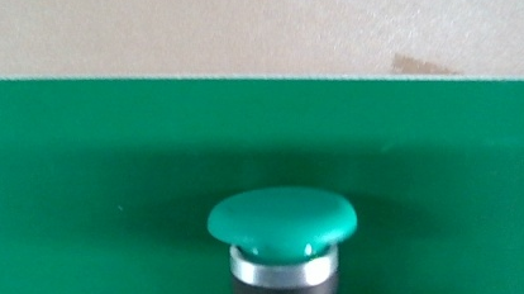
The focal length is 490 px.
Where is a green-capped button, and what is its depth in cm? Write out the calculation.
Location: (281, 226)
Opposite edges: (208, 226), (356, 226)
Apparent size = 356 - 208 = 148 px
Real size ≈ 3.9 cm
Depth = focal length · real size / apparent size = 490 · 3.9 / 148 = 12.9 cm
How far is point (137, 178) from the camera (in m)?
0.145
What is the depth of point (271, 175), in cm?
14.3
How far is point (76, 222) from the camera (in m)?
0.149
